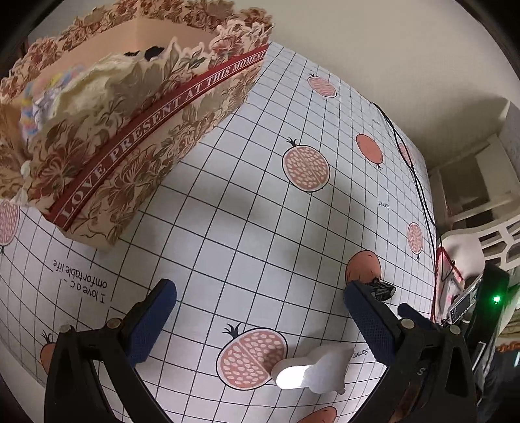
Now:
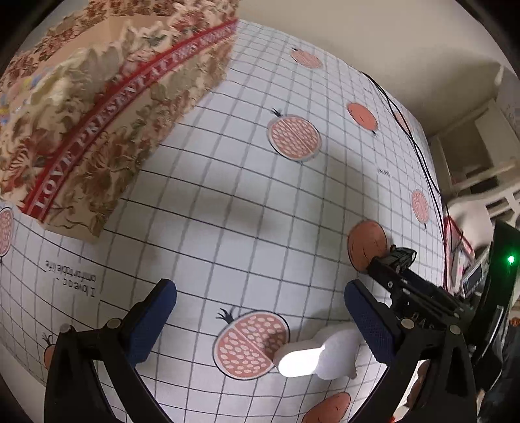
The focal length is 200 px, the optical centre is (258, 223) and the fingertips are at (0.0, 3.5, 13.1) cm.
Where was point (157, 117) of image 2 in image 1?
[183, 137]
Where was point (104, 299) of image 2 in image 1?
[114, 306]
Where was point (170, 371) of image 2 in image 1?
[173, 379]
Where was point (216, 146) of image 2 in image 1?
[234, 170]
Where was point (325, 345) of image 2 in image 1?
[318, 362]
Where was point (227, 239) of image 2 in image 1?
[238, 261]
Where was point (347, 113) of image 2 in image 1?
[355, 145]
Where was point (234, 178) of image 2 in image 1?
[248, 203]
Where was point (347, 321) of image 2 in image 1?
[339, 341]
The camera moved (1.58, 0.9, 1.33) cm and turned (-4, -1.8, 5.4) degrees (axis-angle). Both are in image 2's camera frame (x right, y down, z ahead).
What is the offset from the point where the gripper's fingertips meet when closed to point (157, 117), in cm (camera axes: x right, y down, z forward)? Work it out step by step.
Same point in image 1: (183, 137)
Lens distortion: too large to triangulate
Estimated depth ≈ 12.2 cm
Right of the camera ≈ -7.7 cm
Down from the camera ≈ -8.0 cm
From the fingertips = (right, down, depth) - fingertips = (-7.7, -8.0, 12.2) - (0.0, 3.5, 13.1) = (-7.7, -11.5, -0.9) cm
If I closed now, would that point be between the fingertips? no
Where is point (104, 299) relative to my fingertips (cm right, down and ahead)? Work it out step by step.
Same point in image 1: (114, 306)
Lens distortion: too large to triangulate
Estimated depth ≈ 11.6 cm
Right of the camera ≈ -12.4 cm
Down from the camera ≈ 6.1 cm
From the fingertips = (right, down, depth) - fingertips = (-12.4, 6.1, 11.6) - (0.0, 3.5, 13.1) = (-12.4, 2.6, -1.5) cm
If I closed now, would that point be between the fingertips? no
